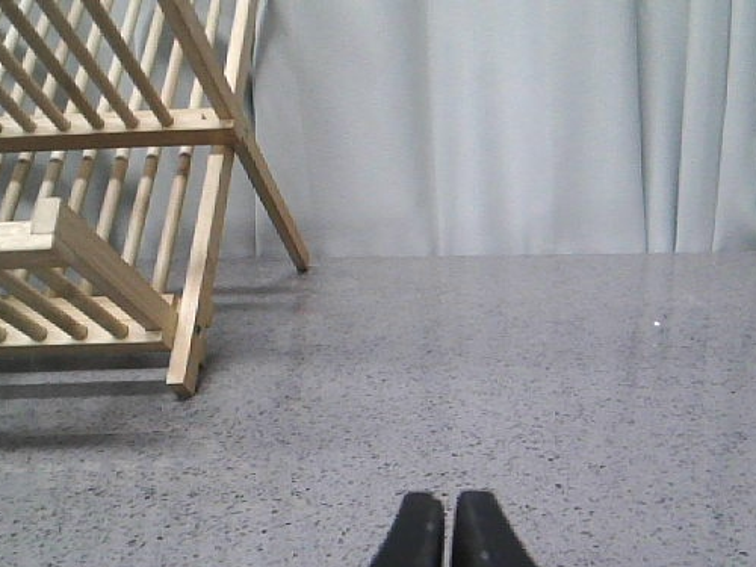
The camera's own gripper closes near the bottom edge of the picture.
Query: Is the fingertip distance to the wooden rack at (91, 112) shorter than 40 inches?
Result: yep
